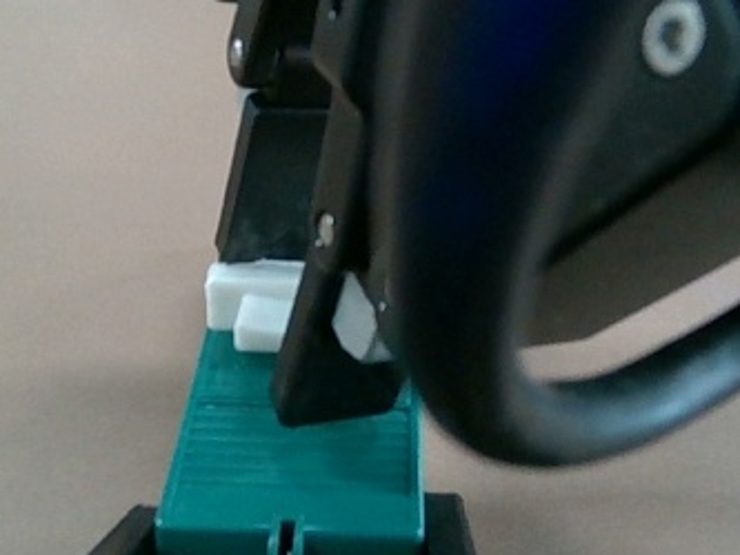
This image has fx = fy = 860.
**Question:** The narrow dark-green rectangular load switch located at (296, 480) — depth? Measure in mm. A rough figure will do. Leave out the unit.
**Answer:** 139

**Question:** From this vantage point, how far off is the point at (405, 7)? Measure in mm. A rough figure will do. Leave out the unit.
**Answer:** 82

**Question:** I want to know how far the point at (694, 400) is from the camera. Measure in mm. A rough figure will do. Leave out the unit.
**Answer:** 101

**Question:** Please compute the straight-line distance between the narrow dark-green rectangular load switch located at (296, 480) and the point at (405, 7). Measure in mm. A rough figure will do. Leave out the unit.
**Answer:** 83

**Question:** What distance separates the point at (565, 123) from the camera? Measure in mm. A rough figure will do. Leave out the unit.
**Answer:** 76

